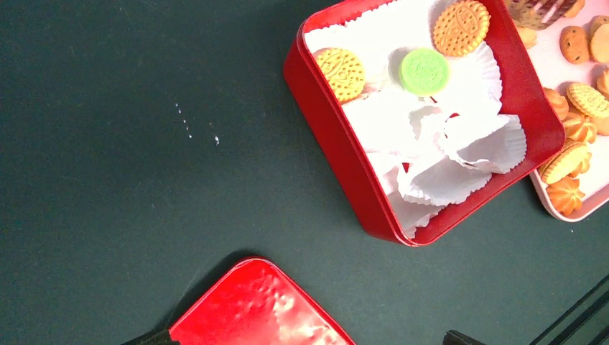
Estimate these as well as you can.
Is the green cookie at <424, 66> too wide to fit in a gripper that opens to 3 centimetres? (yes/no)
Answer: yes
State whether the green cookie at <424, 66> lies to the right or left of the orange cookie at <565, 194> as seen in the image.
Answer: left
In the image, does the orange cookie at <565, 194> appear up or down from the red square tin at <525, 102>?
Answer: down
If the red square tin at <525, 102> stays put, which way does the green cookie at <424, 66> go to reach it, right or left?
Answer: right
Hey, in this wrist-cam shot, is the orange cookie at <565, 194> down or up from the green cookie at <424, 66>?
Answer: down
